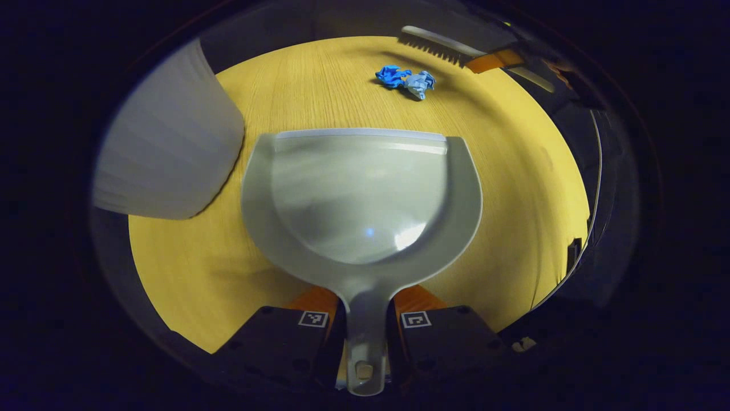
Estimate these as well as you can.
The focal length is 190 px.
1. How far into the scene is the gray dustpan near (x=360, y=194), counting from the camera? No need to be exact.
14 cm
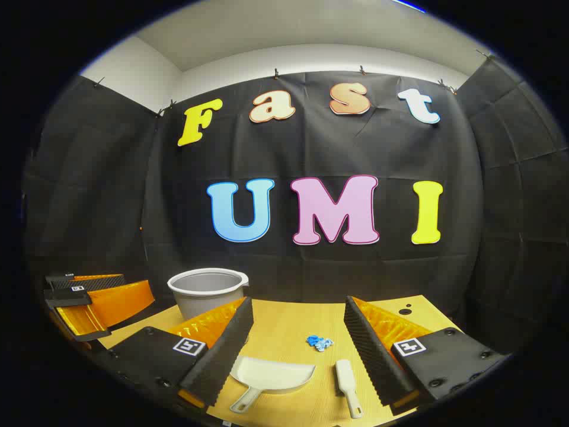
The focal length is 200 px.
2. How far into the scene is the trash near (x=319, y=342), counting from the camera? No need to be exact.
41 cm
